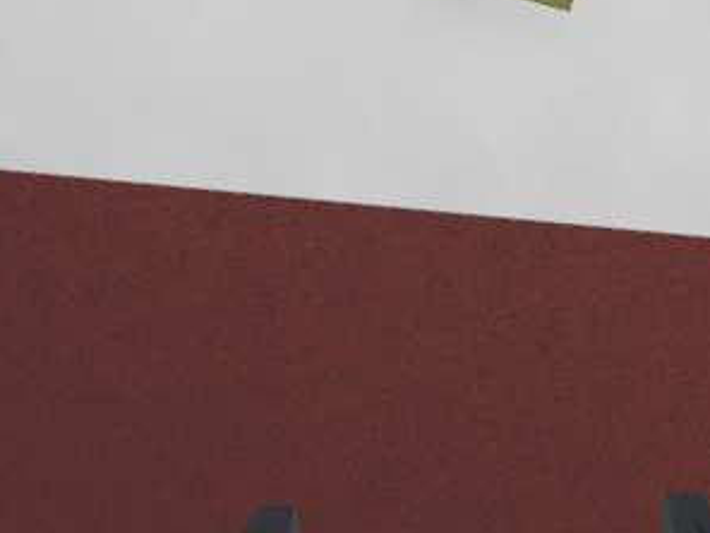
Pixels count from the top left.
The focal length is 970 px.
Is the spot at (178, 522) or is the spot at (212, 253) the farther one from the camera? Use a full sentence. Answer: Measured from the camera, the farther of the spot at (178, 522) and the spot at (212, 253) is the spot at (178, 522).
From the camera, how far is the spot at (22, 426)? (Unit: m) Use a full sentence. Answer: Seen from the camera, the spot at (22, 426) lies at a depth of 1.56 m.
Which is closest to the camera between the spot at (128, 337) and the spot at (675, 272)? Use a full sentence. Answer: Of the spot at (128, 337) and the spot at (675, 272), the camera is closer to the spot at (675, 272).
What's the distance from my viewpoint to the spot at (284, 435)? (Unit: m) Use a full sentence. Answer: The camera is separated from the spot at (284, 435) by 1.47 m.
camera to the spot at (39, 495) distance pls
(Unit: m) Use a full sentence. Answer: The spot at (39, 495) has a depth from the camera of 1.64 m.
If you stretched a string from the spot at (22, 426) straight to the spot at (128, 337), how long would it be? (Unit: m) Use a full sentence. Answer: The spot at (22, 426) and the spot at (128, 337) are 0.28 m apart.
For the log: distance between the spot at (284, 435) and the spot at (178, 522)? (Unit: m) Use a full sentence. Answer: In the real scene, the spot at (284, 435) and the spot at (178, 522) are separated by 0.29 m, point to point.
